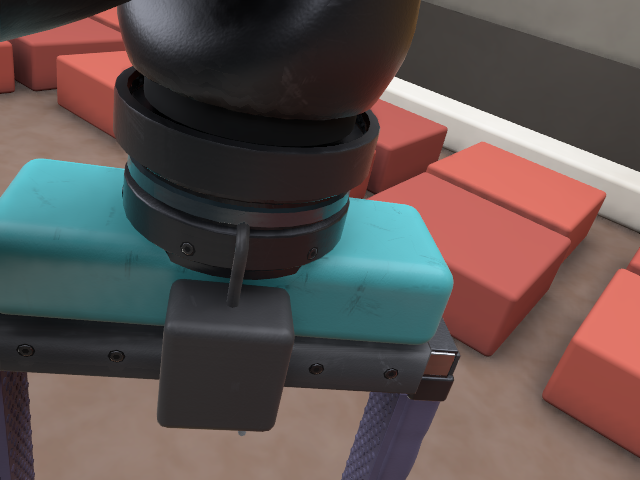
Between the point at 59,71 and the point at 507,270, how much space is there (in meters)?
0.90

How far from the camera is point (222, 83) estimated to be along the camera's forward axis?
12.1 centimetres

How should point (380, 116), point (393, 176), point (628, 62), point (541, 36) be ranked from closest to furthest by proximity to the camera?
point (393, 176), point (380, 116), point (628, 62), point (541, 36)

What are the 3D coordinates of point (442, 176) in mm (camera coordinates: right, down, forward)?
(210, -109, 1007)

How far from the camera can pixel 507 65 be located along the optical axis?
117.00 inches

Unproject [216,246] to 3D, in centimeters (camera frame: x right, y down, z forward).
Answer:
(-2.5, 0.2, 14.3)

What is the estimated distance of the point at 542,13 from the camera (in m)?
2.85

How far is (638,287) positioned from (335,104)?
78.2cm

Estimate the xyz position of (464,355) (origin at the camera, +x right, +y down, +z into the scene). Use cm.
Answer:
(18.3, 14.7, 74.6)

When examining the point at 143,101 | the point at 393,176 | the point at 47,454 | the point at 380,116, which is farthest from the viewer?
the point at 380,116

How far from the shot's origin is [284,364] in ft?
0.48

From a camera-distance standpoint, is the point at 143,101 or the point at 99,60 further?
the point at 99,60

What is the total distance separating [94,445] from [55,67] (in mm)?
926

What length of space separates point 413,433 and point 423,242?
8.0cm

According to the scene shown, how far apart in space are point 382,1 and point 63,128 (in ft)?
3.56

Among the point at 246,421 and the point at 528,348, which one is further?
the point at 528,348

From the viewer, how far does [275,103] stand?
0.12 metres

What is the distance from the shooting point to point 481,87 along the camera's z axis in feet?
10.12

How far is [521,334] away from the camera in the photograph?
0.81m

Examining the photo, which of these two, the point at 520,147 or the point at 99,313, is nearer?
the point at 99,313

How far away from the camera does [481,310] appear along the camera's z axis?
2.394 ft

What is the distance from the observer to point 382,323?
17.2 centimetres

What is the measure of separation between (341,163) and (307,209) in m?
0.01
